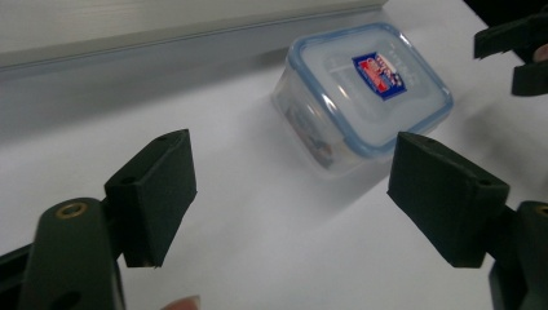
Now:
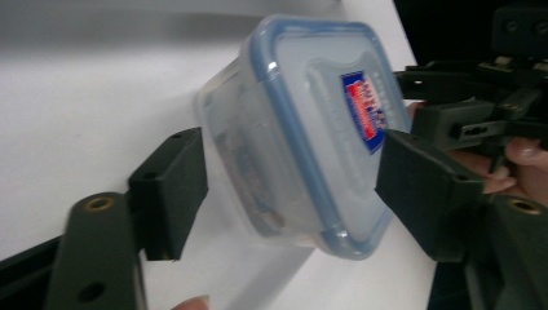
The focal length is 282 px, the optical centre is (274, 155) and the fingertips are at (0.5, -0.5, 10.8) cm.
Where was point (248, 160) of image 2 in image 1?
[303, 118]
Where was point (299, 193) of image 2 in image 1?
[328, 123]
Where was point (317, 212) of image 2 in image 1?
[339, 129]
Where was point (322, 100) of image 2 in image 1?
[338, 74]
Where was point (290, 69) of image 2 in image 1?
[312, 62]
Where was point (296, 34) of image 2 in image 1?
[315, 42]
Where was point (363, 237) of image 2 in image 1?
[380, 143]
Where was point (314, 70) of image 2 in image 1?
[331, 59]
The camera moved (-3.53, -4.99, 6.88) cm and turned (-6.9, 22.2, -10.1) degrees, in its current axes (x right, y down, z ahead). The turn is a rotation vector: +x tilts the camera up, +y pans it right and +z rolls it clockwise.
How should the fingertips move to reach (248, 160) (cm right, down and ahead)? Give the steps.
Match in image 1: (303, 118)
Lens distortion: small
Without the rotation = (303, 118) rotated by (6.9, -22.2, 10.1) degrees = (201, 77)
Parallax in y = 77 - 160 = -83 px
Pixels from centre = 77 - 155 = -78 px
Depth = (focal length * move down - pixels from centre * move ahead) / parallax = (282 * (-4.99) - (-78) * 6.88) / (-83) = (-1407.18 - (-536.64)) / (-83) = -870.54 / (-83) = 10.5 cm
Right of the camera = (x - centre x) * depth / focal length = (248 - 274) * 10.5 / 282 = -1.0 cm
Down from the camera = (y - centre y) * depth / focal length = (160 - 155) * 10.5 / 282 = 0.2 cm
From the fingertips = (right, down, depth) - fingertips = (-1.0, 0.2, 10.5) - (0.5, -0.5, 10.8) = (-1.5, 0.7, -0.3) cm
Between the fingers? yes
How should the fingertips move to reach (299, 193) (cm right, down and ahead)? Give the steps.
Match in image 1: (328, 123)
Lens distortion: small
Without the rotation = (328, 123) rotated by (6.9, -22.2, 10.1) degrees = (226, 88)
Parallax in y = 88 - 193 = -105 px
Pixels from centre = 88 - 155 = -67 px
Depth = (focal length * move down - pixels from centre * move ahead) / parallax = (282 * (-4.99) - (-67) * 6.88) / (-105) = (-1407.18 - (-460.96)) / (-105) = -946.22 / (-105) = 9.0 cm
Right of the camera = (x - centre x) * depth / focal length = (299 - 274) * 9.0 / 282 = 0.8 cm
Down from the camera = (y - centre y) * depth / focal length = (193 - 155) * 9.0 / 282 = 1.2 cm
From the fingertips = (right, down, depth) - fingertips = (0.8, 1.2, 9.0) - (0.5, -0.5, 10.8) = (0.3, 1.7, -1.8) cm
Between the fingers? maybe
